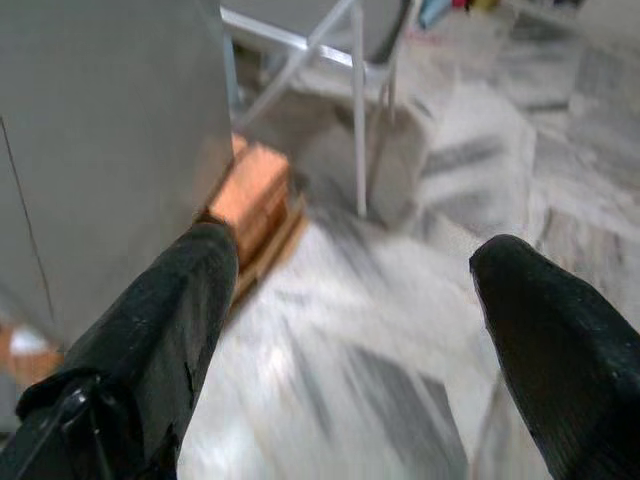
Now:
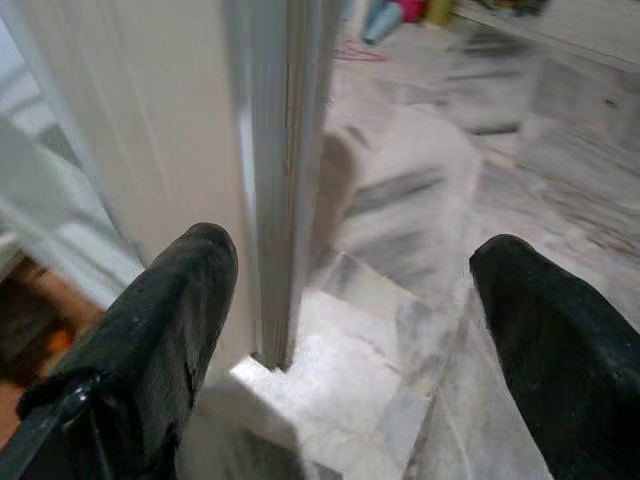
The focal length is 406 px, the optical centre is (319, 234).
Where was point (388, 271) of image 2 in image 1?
[464, 223]
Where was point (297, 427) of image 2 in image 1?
[403, 346]
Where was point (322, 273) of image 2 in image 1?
[406, 224]
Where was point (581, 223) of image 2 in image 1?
[630, 190]
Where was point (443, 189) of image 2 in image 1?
[504, 157]
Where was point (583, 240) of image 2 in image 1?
[633, 205]
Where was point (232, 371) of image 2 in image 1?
[342, 300]
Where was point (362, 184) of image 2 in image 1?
[432, 150]
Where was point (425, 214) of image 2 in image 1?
[491, 177]
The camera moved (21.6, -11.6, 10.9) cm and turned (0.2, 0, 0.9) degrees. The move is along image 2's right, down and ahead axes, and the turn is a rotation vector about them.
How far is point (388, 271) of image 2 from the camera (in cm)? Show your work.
In image 1: (464, 223)
Lens distortion: small
With the camera's turn undone = (464, 223) rotated by (-0.2, 0, -0.9) degrees = (464, 222)
Disparity in x = 464 - 388 = 76 px
Pixels from centre = 464 - 319 = 145 px
Depth = (focal length × move right - pixels from centre × move ahead) / disparity = (406 × 21.6 - 145 × 10.9) / 76 = (8769.6 - 1580.5) / 76 = 7189.1 / 76 = 94.6 cm
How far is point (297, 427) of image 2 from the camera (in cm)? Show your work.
In image 1: (403, 346)
Lens distortion: small
With the camera's turn undone = (403, 346) rotated by (-0.2, 0, -0.9) degrees = (405, 346)
Disparity in x = 405 - 297 = 108 px
Pixels from centre = 405 - 319 = 86 px
Depth = (focal length × move right - pixels from centre × move ahead) / disparity = (406 × 21.6 - 86 × 10.9) / 108 = (8769.6 - 937.4) / 108 = 7832.2 / 108 = 72.5 cm
